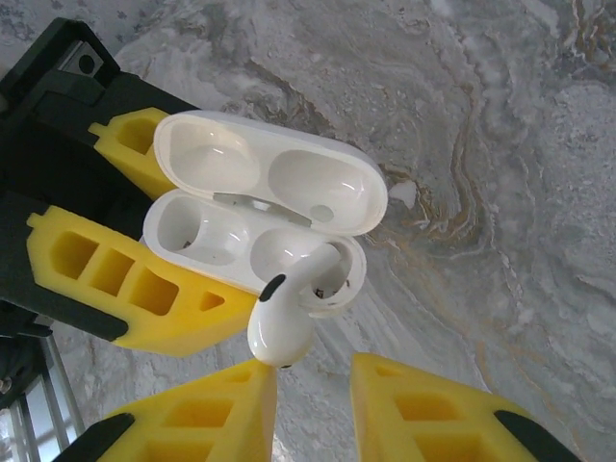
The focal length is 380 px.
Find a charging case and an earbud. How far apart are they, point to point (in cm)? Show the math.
Charging case: at (268, 192), depth ≈ 9.4 cm
Earbud: at (281, 327), depth ≈ 8.6 cm
Offset across the image ≈ 3.2 cm
Depth offset = 9.4 - 8.6 = 0.8 cm
Straight-line distance = √(offset across the image² + depth offset²) = √(3.2² + 0.8²) = 3.3 cm
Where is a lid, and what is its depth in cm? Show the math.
Pixel: (213, 153)
Opposite edges: (154, 141), (386, 201)
Size in the image = √((386 - 154)² + (201 - 141)²) = 240 px
Real size ≈ 6.0 cm
Depth = focal length · real size / size in the image = 380 · 6.0 / 240 = 9.5 cm
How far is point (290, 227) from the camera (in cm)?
9.5
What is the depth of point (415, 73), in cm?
29.4
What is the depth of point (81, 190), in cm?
12.5
